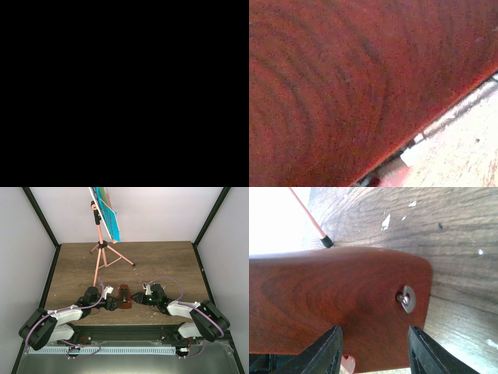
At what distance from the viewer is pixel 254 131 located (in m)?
0.103

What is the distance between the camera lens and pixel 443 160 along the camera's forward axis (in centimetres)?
26.3

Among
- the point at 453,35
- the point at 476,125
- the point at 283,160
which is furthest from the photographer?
the point at 476,125

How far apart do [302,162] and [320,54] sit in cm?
3.1

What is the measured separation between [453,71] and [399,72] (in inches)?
0.50

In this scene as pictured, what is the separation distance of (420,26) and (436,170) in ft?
0.624

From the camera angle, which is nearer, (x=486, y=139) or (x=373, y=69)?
(x=373, y=69)

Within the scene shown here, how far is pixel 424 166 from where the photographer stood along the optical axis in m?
0.248

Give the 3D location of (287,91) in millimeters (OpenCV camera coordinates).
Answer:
(-22, -1, 97)

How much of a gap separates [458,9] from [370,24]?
0.068 ft

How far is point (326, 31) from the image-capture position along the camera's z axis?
3.52 inches

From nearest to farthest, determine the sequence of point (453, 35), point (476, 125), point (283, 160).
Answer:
1. point (453, 35)
2. point (283, 160)
3. point (476, 125)

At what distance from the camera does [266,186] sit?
105mm

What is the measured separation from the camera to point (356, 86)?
8.9cm

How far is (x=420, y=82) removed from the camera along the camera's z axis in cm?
8.5

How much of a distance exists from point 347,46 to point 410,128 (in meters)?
0.025

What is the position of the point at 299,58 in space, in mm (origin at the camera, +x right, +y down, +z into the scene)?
(-19, -9, 95)

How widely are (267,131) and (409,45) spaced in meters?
0.047

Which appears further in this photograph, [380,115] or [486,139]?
[486,139]

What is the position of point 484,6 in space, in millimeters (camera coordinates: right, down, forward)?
(25, -20, 78)

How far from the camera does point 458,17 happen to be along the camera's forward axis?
3.15 inches

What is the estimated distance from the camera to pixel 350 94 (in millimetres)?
90

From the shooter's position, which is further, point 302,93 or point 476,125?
point 476,125
